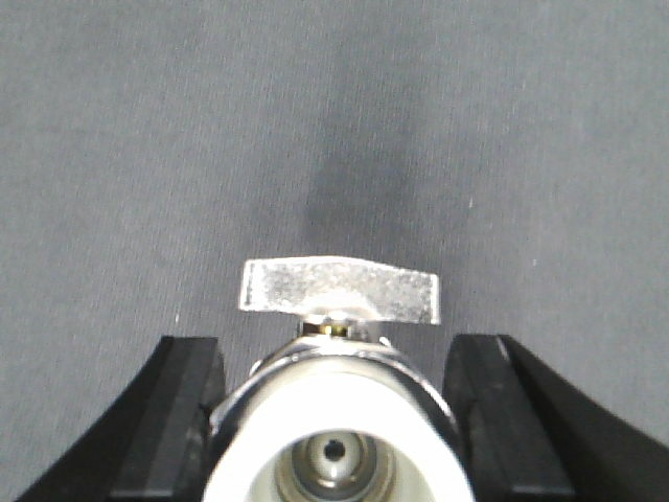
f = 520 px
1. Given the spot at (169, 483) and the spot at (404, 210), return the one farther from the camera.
The spot at (404, 210).
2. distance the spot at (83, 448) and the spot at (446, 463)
0.057 m.
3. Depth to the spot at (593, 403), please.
0.088 m.
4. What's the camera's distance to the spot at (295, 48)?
0.311 m.
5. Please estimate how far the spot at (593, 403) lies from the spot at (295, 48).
0.271 m.
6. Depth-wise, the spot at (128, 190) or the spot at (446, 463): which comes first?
The spot at (446, 463).
